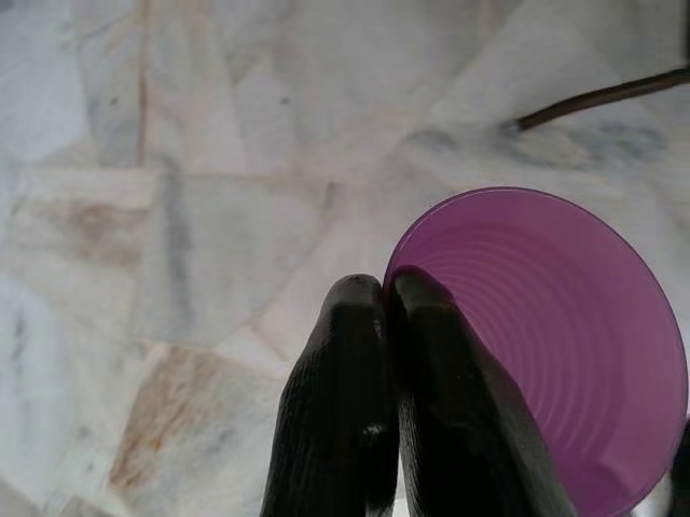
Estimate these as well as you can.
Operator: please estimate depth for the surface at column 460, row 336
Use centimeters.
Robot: 6.6 cm
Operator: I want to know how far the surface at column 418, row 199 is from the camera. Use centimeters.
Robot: 76.4 cm
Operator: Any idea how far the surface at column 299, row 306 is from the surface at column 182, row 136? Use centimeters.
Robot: 41.7 cm
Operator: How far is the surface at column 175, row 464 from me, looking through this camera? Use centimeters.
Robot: 75.5 cm
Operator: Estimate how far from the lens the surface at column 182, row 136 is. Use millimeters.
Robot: 862 mm
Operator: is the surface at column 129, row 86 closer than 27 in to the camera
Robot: no
